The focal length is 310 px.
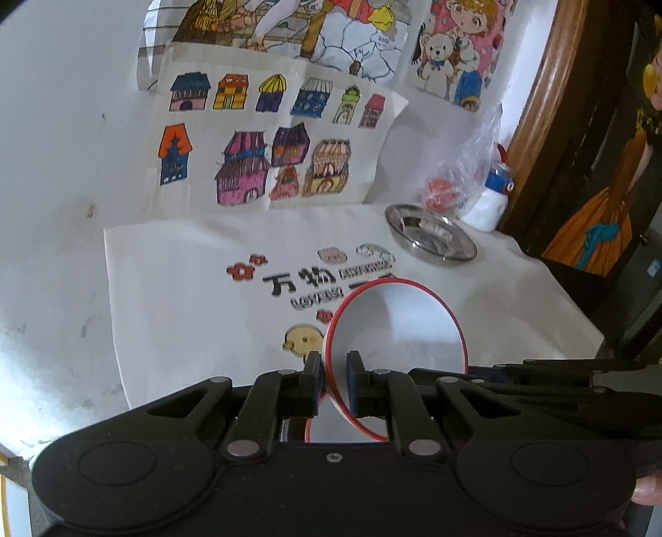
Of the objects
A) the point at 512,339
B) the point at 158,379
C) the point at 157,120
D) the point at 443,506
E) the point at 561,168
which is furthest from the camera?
the point at 561,168

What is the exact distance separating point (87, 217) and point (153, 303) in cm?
17.8

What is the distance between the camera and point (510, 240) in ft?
2.115

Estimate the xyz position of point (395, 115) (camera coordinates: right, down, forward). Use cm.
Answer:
(10.5, -28.8, 46.3)

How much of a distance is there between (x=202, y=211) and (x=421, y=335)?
0.355 m

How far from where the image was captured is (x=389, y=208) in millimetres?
507

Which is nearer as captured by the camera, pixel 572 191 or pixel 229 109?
pixel 229 109

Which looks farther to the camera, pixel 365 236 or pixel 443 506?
pixel 365 236

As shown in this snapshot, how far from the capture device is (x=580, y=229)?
826 millimetres

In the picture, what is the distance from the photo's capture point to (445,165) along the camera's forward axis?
0.580m

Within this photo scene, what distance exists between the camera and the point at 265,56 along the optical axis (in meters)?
0.300

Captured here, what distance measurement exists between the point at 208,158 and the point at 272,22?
198 millimetres

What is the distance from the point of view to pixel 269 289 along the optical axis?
332 mm

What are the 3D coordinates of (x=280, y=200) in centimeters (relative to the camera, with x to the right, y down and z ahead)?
(-8.4, -13.2, 46.8)

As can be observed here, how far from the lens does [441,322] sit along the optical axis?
0.174m

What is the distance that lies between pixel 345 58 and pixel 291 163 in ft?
0.588

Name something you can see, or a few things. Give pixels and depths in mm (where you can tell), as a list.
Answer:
- red-rimmed bowl (397,331): 181 mm
- printed cloth (186,298): 290 mm
- steel dish (430,238)

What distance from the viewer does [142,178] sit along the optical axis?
0.320 meters
